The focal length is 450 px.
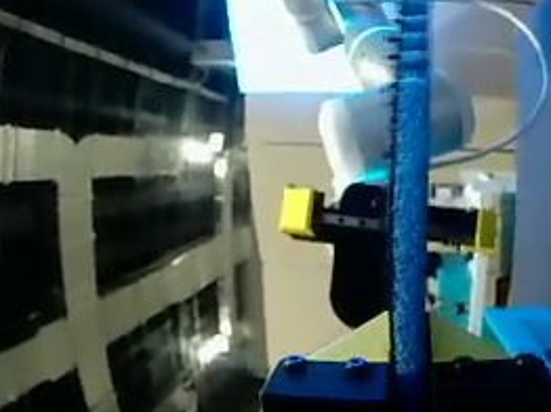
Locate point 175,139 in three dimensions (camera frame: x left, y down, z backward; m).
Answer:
(1.235, -0.751, -5.284)

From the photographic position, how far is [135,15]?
431.2 cm

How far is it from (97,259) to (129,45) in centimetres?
218.0

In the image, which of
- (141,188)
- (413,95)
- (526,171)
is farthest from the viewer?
(141,188)

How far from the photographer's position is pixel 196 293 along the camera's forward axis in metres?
5.862

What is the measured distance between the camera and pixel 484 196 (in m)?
1.780

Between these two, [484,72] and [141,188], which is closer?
[484,72]

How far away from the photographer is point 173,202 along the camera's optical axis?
536.8 cm

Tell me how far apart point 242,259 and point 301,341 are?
3331mm

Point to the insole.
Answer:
(411, 215)

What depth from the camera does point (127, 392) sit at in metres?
4.653

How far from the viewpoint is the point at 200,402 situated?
231.21 inches

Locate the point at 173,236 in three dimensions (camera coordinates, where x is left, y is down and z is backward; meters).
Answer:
(1.278, 0.392, -5.427)

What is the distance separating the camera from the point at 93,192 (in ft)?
13.937

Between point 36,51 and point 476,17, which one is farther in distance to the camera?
point 36,51

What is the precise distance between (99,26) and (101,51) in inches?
9.75

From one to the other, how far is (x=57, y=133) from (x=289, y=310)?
265.4 centimetres

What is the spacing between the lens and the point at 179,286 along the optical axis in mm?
5570
